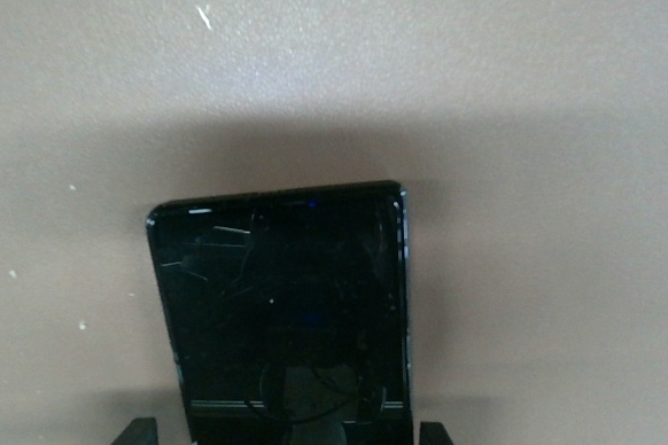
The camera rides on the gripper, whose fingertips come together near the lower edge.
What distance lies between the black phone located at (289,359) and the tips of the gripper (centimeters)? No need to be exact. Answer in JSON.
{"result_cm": 5}
